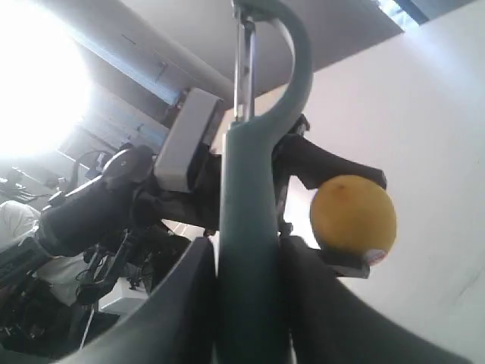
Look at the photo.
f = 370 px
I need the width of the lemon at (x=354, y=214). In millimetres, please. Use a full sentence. Edge to edge, the lemon at (x=354, y=214) spans 55 millimetres.
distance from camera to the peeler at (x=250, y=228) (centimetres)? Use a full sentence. The estimated depth of the peeler at (x=250, y=228) from the camera is 10.5 centimetres.
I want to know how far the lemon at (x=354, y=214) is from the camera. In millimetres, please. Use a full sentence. The lemon at (x=354, y=214) has a depth from the camera of 235 millimetres.
